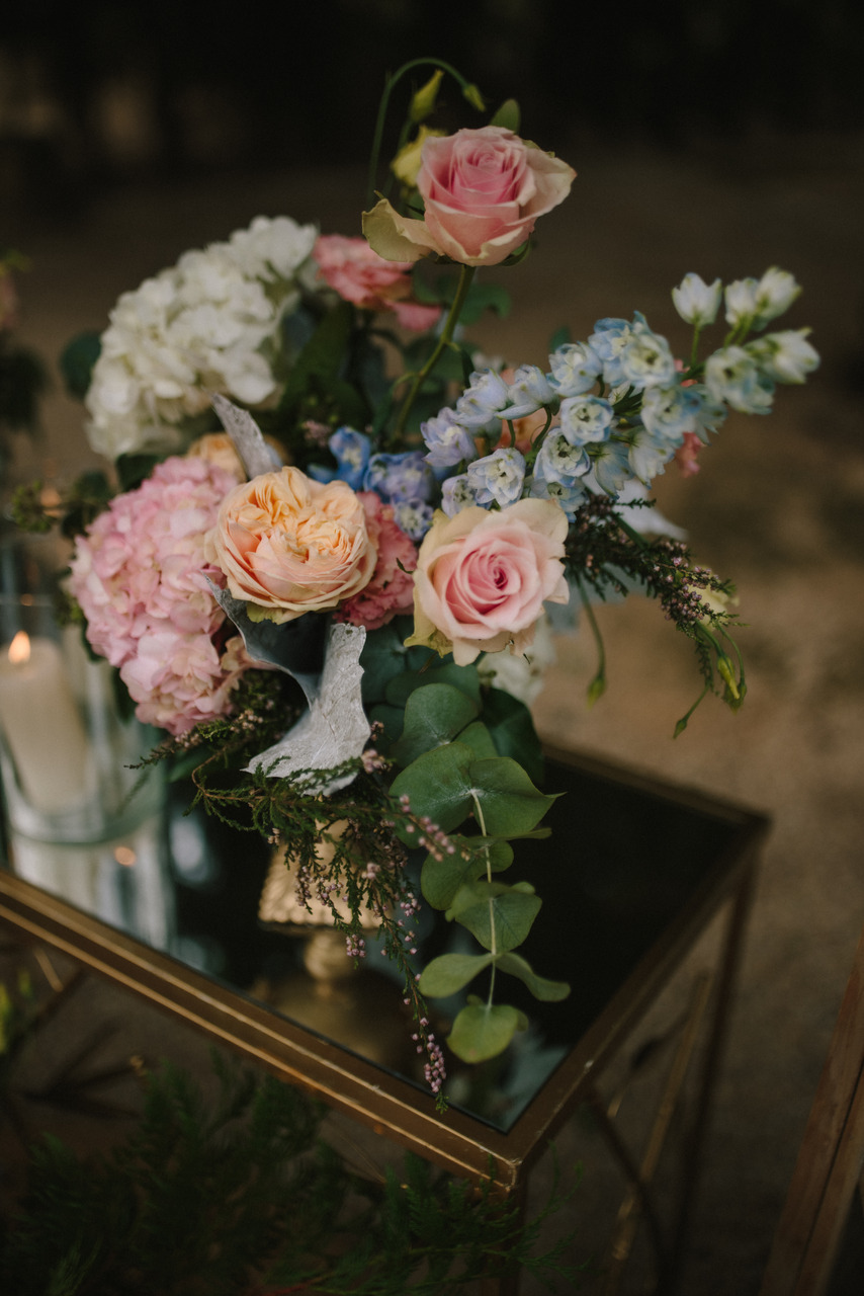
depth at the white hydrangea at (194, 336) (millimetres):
733
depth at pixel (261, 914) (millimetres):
845
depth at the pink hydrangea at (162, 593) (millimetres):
634
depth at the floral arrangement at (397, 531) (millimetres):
656
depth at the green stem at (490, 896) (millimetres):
582
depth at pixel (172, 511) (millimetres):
653
